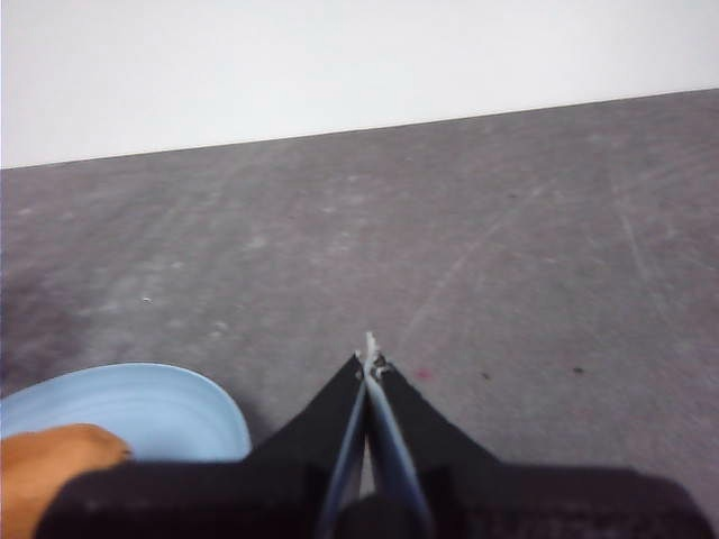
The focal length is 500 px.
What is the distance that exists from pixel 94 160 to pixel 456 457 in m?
0.884

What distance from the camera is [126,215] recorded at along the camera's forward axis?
591 millimetres

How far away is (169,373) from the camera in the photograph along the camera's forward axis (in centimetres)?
30.6

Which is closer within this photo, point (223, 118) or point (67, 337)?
point (67, 337)

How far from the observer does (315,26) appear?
69.9cm

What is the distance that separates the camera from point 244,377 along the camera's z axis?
1.075ft

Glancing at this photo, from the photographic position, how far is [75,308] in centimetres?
42.6

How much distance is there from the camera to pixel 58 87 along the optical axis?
0.765 meters

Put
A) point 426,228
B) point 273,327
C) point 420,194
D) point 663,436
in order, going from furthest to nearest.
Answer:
point 420,194 → point 426,228 → point 273,327 → point 663,436

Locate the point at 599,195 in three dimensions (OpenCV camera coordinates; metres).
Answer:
(0.215, -0.067, 0.475)

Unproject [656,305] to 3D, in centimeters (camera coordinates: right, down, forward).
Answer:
(18.8, 2.5, 33.2)

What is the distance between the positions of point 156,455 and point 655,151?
55.0 centimetres

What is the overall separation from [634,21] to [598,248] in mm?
439

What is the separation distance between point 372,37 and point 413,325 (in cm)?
50.2

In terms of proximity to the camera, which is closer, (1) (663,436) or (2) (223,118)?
(1) (663,436)

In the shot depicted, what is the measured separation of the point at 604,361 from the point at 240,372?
225mm

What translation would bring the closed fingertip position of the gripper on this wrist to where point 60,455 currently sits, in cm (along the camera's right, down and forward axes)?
(-12.9, 5.3, 7.9)

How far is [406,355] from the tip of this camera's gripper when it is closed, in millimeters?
195

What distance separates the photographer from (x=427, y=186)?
1.807 ft

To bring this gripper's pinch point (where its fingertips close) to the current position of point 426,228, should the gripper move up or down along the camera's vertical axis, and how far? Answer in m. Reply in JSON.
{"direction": "up", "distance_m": 0.063}

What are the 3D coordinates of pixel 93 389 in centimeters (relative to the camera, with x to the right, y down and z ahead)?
(-16.8, 7.4, 31.1)

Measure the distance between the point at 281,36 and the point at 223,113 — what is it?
146mm

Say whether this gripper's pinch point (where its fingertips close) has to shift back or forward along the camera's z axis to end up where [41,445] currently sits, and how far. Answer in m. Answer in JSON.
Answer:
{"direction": "forward", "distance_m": 0.086}

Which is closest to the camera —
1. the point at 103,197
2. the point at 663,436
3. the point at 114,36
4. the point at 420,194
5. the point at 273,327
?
the point at 663,436

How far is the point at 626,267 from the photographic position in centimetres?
37.3

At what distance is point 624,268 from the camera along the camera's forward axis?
14.64 inches

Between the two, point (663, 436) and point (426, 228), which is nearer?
point (663, 436)
